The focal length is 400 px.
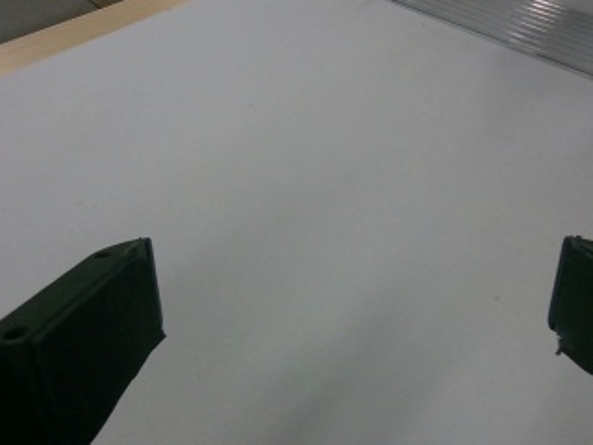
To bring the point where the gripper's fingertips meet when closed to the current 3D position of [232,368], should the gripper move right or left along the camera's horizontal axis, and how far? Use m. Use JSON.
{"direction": "left", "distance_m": 0.044}

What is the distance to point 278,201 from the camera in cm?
22.7

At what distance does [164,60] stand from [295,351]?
25.3 centimetres

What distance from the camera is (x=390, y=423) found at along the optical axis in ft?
0.508

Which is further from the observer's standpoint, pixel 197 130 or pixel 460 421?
pixel 197 130

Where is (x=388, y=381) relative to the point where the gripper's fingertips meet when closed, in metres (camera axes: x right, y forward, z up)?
(0.021, 0.052, -0.058)

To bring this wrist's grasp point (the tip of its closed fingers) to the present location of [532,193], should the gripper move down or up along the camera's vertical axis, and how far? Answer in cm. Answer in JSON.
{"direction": "up", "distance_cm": 2.4}

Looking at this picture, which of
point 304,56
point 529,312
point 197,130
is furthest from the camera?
point 304,56

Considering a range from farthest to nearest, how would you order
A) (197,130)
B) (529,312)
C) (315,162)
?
1. (197,130)
2. (315,162)
3. (529,312)

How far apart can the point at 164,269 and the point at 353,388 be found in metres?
0.107

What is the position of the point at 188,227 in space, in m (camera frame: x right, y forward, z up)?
(-0.057, 0.218, -0.002)

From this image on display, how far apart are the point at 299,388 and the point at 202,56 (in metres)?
0.263

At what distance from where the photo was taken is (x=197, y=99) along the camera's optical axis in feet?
0.939

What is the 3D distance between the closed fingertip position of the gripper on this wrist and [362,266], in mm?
89

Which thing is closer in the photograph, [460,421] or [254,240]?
[460,421]

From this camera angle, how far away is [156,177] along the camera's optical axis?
9.52 inches

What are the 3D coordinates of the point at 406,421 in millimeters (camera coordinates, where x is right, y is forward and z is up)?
(43, 155, -78)

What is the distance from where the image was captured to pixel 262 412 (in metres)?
0.160

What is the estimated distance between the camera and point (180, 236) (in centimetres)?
21.5

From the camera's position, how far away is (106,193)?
235 mm

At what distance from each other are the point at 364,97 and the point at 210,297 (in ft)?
0.580

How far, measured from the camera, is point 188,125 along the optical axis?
0.885ft

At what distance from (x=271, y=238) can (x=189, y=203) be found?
53 mm

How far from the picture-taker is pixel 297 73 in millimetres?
303

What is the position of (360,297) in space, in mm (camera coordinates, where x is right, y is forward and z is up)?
(30, 189, -35)

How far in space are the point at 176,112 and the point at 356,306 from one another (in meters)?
0.183

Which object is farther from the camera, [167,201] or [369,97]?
[369,97]
